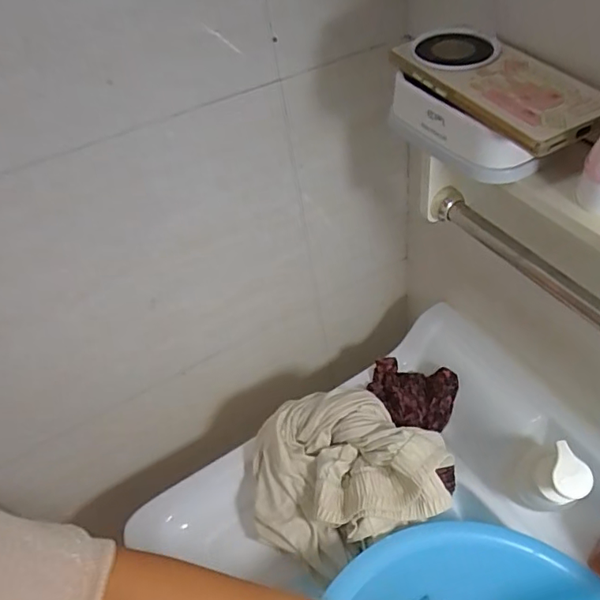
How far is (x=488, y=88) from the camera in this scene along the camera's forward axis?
13.89 inches

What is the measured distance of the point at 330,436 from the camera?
0.580 m

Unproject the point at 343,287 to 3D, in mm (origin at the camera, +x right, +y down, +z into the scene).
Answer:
(63, -15, 720)

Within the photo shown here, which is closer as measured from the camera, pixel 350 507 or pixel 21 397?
pixel 350 507

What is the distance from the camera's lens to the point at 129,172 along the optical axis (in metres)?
0.492

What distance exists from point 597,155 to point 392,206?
1.259ft

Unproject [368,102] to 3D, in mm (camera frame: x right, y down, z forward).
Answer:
(74, -205, 557)

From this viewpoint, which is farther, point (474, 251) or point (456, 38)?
point (474, 251)

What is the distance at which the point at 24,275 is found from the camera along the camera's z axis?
490 millimetres

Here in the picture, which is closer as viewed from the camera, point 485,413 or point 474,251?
point 485,413

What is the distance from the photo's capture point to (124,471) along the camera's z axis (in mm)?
715

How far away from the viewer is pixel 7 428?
0.590 meters

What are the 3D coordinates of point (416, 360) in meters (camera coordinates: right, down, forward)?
(0.158, 0.082, 0.685)

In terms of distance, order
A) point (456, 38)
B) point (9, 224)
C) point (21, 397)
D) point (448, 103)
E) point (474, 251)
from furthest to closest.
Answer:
point (474, 251) > point (21, 397) > point (9, 224) > point (456, 38) > point (448, 103)

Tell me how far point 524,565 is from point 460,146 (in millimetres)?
433

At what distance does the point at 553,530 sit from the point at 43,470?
0.589m

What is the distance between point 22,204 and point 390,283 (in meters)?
0.464

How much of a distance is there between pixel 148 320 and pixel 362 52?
35.7cm

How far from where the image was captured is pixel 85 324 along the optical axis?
56.0 cm

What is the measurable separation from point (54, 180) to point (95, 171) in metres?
0.032

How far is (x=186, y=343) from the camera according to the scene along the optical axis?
2.128ft

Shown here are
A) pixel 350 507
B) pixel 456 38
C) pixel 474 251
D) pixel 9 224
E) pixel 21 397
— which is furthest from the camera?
pixel 474 251

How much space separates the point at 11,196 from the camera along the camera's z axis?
0.464 meters
